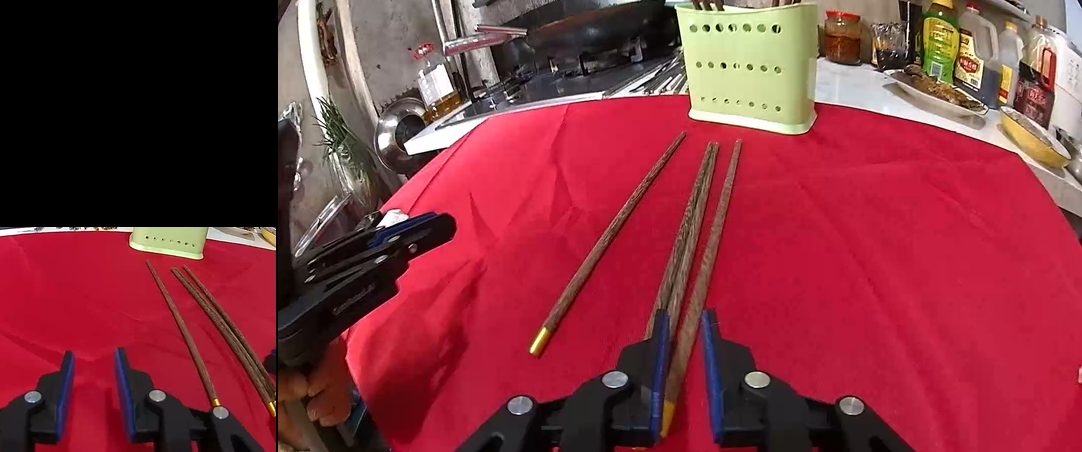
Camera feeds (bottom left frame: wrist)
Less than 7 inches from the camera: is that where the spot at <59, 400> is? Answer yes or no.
yes
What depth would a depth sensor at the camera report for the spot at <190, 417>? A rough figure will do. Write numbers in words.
three inches
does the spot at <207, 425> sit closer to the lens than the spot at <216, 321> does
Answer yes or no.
yes
